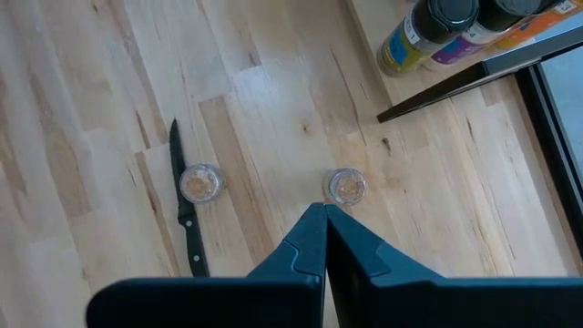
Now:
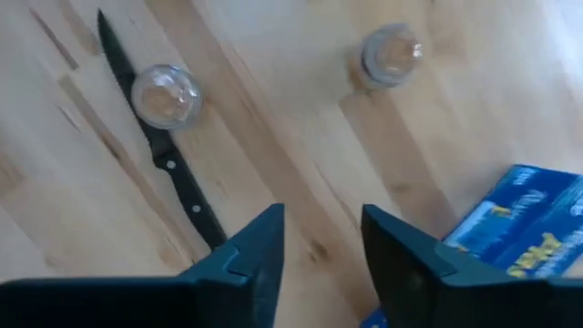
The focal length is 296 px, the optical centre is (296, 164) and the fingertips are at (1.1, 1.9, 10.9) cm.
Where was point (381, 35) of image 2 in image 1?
[341, 174]
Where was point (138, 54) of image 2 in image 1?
[190, 150]
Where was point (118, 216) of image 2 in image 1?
[141, 252]
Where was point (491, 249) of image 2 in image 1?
out of view
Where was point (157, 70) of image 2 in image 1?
[200, 167]
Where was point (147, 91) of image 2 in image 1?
[191, 180]
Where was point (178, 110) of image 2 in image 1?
[205, 194]
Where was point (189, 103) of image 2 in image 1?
[214, 190]
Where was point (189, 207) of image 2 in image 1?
[192, 256]
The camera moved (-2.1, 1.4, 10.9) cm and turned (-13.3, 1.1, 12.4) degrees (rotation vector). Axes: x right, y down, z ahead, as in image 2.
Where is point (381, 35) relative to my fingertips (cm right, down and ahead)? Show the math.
In image 1: (341, 174)
Lens distortion: small
With the camera's turn undone = (341, 174) rotated by (13.3, -1.1, -12.4) degrees = (330, 96)
Shift in y = 96 - 35 = 61 px
Pixels from centre = 96 - 164 = -68 px
Depth = (focal length * move down - pixels from centre * move ahead) / shift = (296 * 1.4 - (-68) * 10.9) / 61 = (414.4 - (-741.2)) / 61 = 1155.6 / 61 = 18.9 cm
Right of the camera = (x - centre x) * depth / focal length = (381 - 296) * 18.9 / 296 = 5.4 cm
Down from the camera = (y - centre y) * depth / focal length = (35 - 164) * 18.9 / 296 = -8.2 cm
Offset = (right, down, depth) - fingertips = (5.4, -8.2, 18.9) - (1.1, 1.9, 10.9) = (4.3, -10.1, 8.0) cm
If I closed now, would that point be between the fingertips? no
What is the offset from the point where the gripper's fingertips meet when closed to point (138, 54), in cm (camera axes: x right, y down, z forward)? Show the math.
In image 1: (190, 150)
Lens distortion: small
With the camera's turn undone = (190, 150) rotated by (13.3, -1.1, -12.4) degrees = (172, 104)
Shift in y = 104 - 54 = 50 px
Pixels from centre = 104 - 164 = -60 px
Depth = (focal length * move down - pixels from centre * move ahead) / shift = (296 * 1.4 - (-60) * 10.9) / 50 = (414.4 - (-654)) / 50 = 1068.4 / 50 = 21.4 cm
Right of the camera: about -11.5 cm
Down from the camera: about -8.1 cm
Offset = (right, down, depth) - fingertips = (-11.5, -8.1, 21.4) - (1.1, 1.9, 10.9) = (-12.6, -10.0, 10.5) cm
If I closed now, would that point be between the fingertips? no
